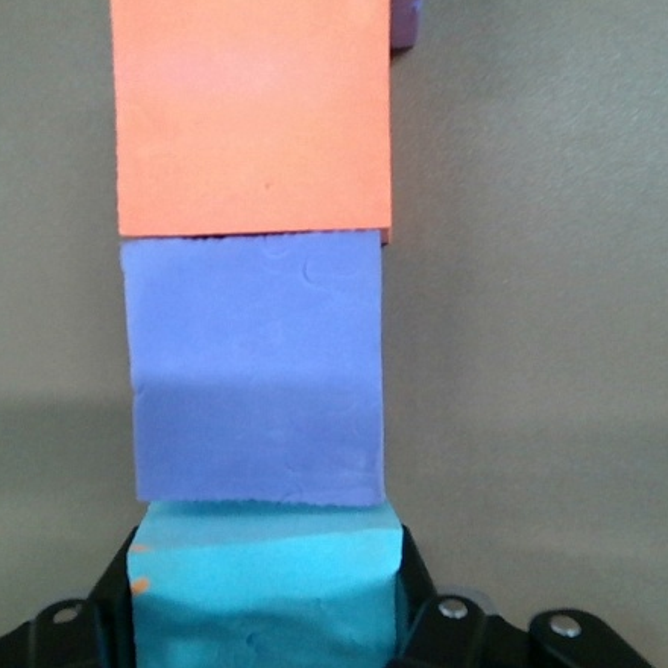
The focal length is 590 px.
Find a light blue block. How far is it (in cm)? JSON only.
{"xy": [263, 597], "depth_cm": 12.7}
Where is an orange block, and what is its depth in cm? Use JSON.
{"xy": [252, 69], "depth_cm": 12.6}
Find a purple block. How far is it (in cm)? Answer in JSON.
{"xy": [255, 352], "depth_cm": 13.2}
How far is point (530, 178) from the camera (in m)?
0.175
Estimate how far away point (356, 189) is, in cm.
12.6
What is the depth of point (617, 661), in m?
0.096
